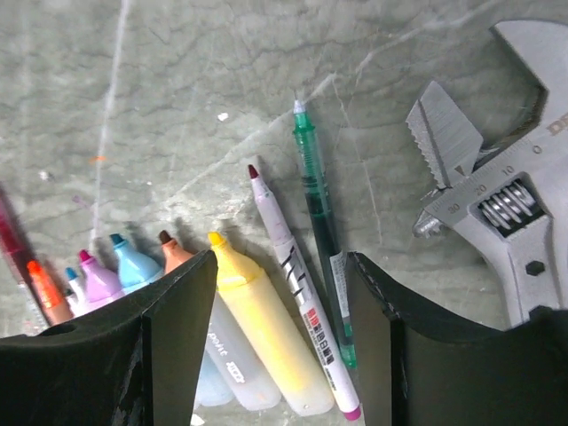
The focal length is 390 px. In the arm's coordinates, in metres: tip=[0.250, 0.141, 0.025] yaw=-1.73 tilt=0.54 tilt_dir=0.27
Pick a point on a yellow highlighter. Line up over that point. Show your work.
Yellow highlighter: at (264, 337)
Going straight down, the gripper lands at: (290, 246)
Error right in the image ≈ -0.011 m
Error up in the image ≈ -0.045 m
Image right, in the arm's axes = (cos(yaw), sin(yaw)) = (cos(-1.73), sin(-1.73)) = (-0.159, -0.987)
Image up, in the arm's axes = (-sin(yaw), cos(yaw)) = (0.987, -0.159)
Move = error right × image right + error up × image up = -0.011 × (-0.159, -0.987) + (-0.045) × (0.987, -0.159) = (-0.043, 0.018) m
Goal = tip + move = (0.250, 0.141) + (-0.043, 0.018) = (0.207, 0.159) m
Distance to move = √((-0.043)² + 0.018²) = 0.047 m
Already lined up (within 0.02 m)? 0.047 ≥ 0.02, so no
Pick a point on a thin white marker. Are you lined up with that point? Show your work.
Thin white marker: at (290, 276)
Going straight down, the gripper lands at: (290, 246)
Error right in the image ≈ 0.000 m
Error up in the image ≈ -0.014 m
Image right, in the arm's axes = (cos(yaw), sin(yaw)) = (cos(-1.73), sin(-1.73)) = (-0.159, -0.987)
Image up, in the arm's axes = (-sin(yaw), cos(yaw)) = (0.987, -0.159)
Move = error right × image right + error up × image up = 0.000 × (-0.159, -0.987) + (-0.014) × (0.987, -0.159) = (-0.014, 0.002) m
Goal = tip + move = (0.250, 0.141) + (-0.014, 0.002) = (0.236, 0.143) m
Distance to move = √((-0.014)² + 0.002²) = 0.014 m
Lined up (within 0.02 m)? 0.014 < 0.02, so yes
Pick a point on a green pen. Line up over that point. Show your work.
Green pen: at (313, 186)
Going straight down, the gripper lands at: (290, 246)
Error right in the image ≈ 0.010 m
Error up in the image ≈ 0.027 m
Image right, in the arm's axes = (cos(yaw), sin(yaw)) = (cos(-1.73), sin(-1.73)) = (-0.159, -0.987)
Image up, in the arm's axes = (-sin(yaw), cos(yaw)) = (0.987, -0.159)
Move = error right × image right + error up × image up = 0.010 × (-0.159, -0.987) + 0.027 × (0.987, -0.159) = (0.025, -0.014) m
Goal = tip + move = (0.250, 0.141) + (0.025, -0.014) = (0.275, 0.127) m
Distance to move = √(0.025² + (-0.014)²) = 0.029 m
Already lined up (within 0.02 m)? 0.029 ≥ 0.02, so no
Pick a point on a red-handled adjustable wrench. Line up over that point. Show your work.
Red-handled adjustable wrench: at (527, 169)
Going straight down, the gripper lands at: (290, 246)
Error right in the image ≈ 0.080 m
Error up in the image ≈ 0.040 m
Image right, in the arm's axes = (cos(yaw), sin(yaw)) = (cos(-1.73), sin(-1.73)) = (-0.159, -0.987)
Image up, in the arm's axes = (-sin(yaw), cos(yaw)) = (0.987, -0.159)
Move = error right × image right + error up × image up = 0.080 × (-0.159, -0.987) + 0.040 × (0.987, -0.159) = (0.027, -0.085) m
Goal = tip + move = (0.250, 0.141) + (0.027, -0.085) = (0.277, 0.056) m
Distance to move = √(0.027² + (-0.085)²) = 0.089 m
Already lined up (within 0.02 m)? 0.089 ≥ 0.02, so no
